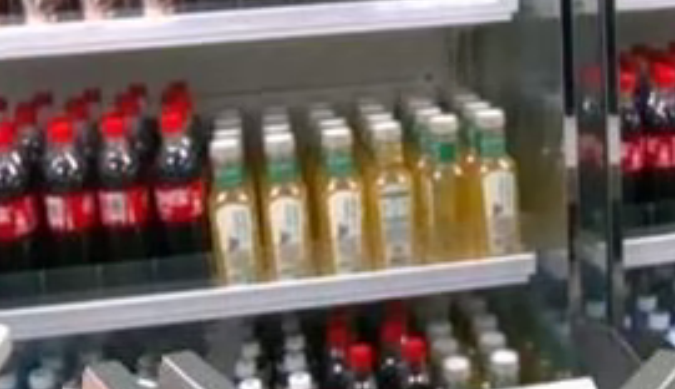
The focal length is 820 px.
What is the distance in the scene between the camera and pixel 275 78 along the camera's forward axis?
53.59 inches

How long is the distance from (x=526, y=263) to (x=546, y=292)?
47mm

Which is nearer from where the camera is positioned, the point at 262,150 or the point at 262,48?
the point at 262,150

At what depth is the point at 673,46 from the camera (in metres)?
1.366

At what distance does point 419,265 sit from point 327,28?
33.8cm

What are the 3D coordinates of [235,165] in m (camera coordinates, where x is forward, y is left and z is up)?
(1.080, 0.133, 0.039)

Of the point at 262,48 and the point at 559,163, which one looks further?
the point at 262,48

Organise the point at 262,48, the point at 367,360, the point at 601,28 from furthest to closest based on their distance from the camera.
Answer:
1. the point at 262,48
2. the point at 367,360
3. the point at 601,28

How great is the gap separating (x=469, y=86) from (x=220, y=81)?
409 mm

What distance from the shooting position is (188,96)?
4.050 ft

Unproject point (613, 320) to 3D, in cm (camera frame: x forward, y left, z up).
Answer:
(106.5, -35.8, -16.1)

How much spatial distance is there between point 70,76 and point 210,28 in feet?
1.308

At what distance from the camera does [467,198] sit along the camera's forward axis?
3.727ft

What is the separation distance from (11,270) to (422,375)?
1.840 ft

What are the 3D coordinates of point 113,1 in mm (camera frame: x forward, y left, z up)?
(1041, 285, 246)

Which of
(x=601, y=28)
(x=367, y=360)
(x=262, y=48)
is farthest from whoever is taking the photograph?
(x=262, y=48)

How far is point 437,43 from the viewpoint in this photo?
136.9 centimetres

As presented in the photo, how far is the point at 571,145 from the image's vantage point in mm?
1011

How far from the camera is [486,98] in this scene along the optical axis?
125.0 cm

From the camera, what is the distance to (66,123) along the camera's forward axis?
105.3 cm

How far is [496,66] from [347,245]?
34.7 centimetres

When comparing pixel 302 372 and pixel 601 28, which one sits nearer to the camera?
pixel 601 28

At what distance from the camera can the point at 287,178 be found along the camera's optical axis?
109.5 cm
